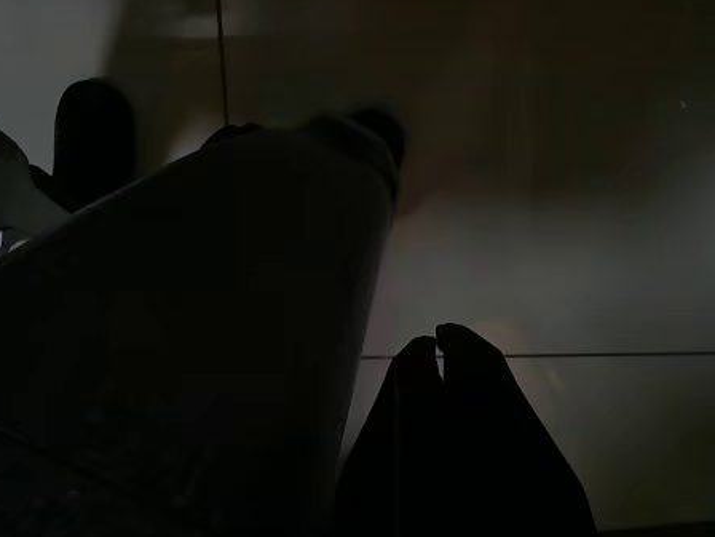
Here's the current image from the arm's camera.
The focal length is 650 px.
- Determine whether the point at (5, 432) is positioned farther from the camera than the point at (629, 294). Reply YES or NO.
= NO
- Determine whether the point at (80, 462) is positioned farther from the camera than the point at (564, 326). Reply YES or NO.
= NO
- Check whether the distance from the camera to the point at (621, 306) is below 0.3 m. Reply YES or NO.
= NO
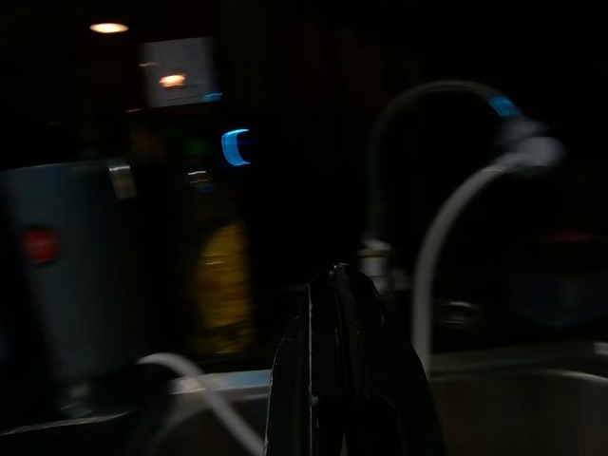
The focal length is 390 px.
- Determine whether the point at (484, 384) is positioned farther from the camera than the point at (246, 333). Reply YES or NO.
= NO
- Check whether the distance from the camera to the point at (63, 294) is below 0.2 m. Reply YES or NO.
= NO
